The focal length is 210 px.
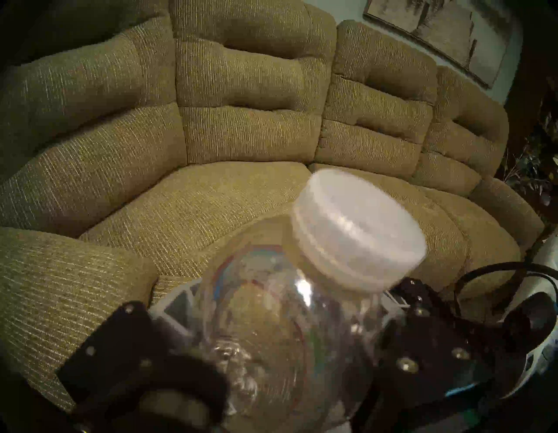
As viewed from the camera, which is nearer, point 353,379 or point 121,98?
point 353,379

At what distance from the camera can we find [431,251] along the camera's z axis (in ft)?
2.250

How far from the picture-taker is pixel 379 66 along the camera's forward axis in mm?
860

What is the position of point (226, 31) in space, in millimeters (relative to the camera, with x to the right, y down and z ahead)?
(-173, -619, 623)

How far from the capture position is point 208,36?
600 millimetres

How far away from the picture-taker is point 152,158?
56.1cm

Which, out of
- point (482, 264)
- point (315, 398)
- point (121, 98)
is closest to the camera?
point (315, 398)

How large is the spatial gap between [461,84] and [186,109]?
4.445ft

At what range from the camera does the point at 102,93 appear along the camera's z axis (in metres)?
0.400

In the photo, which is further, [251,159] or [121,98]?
[251,159]

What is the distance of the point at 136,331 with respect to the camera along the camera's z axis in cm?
6.4

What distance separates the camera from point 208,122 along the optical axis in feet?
2.323

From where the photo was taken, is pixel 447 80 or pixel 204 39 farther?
pixel 447 80

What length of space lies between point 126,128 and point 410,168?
1.263 meters

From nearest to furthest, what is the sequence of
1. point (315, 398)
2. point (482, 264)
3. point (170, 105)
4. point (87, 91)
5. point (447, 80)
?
1. point (315, 398)
2. point (87, 91)
3. point (170, 105)
4. point (482, 264)
5. point (447, 80)

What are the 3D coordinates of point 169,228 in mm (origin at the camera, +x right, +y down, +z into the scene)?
(-244, 30, 463)

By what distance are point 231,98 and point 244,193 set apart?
36.6cm

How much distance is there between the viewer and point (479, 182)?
1.154m

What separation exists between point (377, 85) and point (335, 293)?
1164 millimetres

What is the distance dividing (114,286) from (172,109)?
0.570 meters

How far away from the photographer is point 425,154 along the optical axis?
1082mm

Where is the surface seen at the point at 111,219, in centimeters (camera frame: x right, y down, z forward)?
(-40.9, 1.0, 47.5)

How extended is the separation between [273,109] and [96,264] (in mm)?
821
